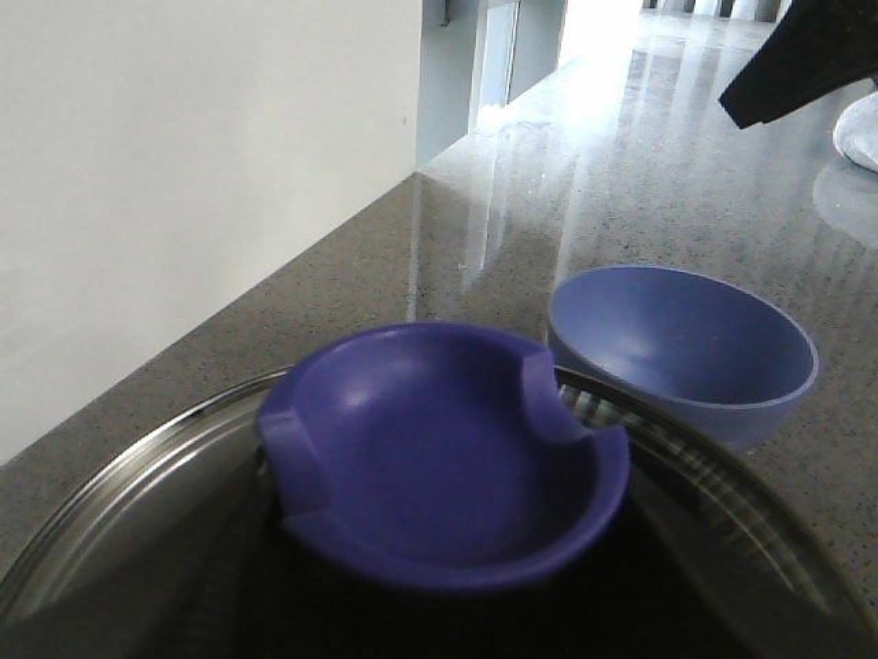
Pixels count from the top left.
1. how much distance between gripper fingers and the light blue bowl at x=683, y=339
Options: 15 inches | 8 inches | 29 inches
15 inches
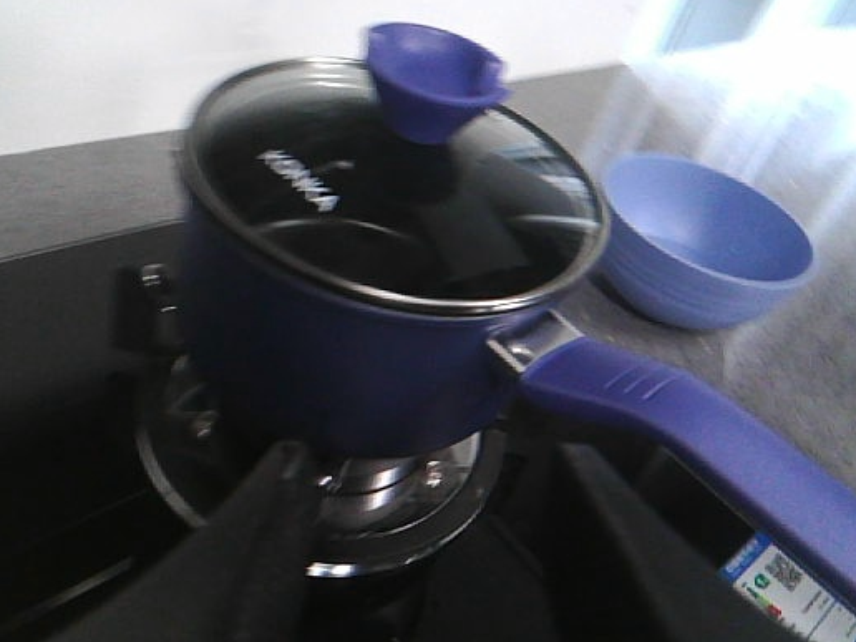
2. how much distance between gripper fingers and the pot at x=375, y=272
Options: 3 inches | 1 inch | 6 inches
6 inches
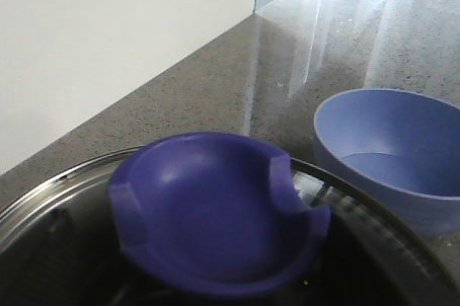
3. how much distance between gripper fingers and the light blue bowl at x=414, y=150
Options: 78 inches | 45 inches | 26 inches | 15 inches
15 inches
